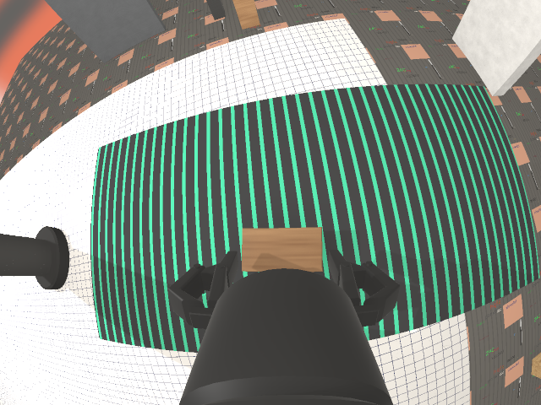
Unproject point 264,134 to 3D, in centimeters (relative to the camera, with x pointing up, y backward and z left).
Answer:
(6.8, -24.0, 0.7)

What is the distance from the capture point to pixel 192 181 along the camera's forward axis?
242mm

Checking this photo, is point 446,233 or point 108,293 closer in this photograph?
point 446,233

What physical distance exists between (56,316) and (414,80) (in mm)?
1563

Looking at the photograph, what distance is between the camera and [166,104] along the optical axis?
275mm

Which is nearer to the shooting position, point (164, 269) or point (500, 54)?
point (164, 269)

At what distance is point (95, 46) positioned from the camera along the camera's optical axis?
1335 millimetres

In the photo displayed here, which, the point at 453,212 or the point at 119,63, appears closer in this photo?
the point at 453,212

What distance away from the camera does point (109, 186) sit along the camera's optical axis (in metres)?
0.262

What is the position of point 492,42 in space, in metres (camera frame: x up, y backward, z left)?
(0.891, -0.756, -1.204)

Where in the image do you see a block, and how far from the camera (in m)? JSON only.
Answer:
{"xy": [281, 249], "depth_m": 0.185}

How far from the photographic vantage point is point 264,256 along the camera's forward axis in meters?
0.186

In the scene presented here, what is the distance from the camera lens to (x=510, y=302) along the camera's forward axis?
2.325ft

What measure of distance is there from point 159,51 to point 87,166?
1607 millimetres

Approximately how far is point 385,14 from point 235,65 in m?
1.623

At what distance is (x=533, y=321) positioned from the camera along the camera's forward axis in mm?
638

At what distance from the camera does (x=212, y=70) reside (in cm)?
27.6

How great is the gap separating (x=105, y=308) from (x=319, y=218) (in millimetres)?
262
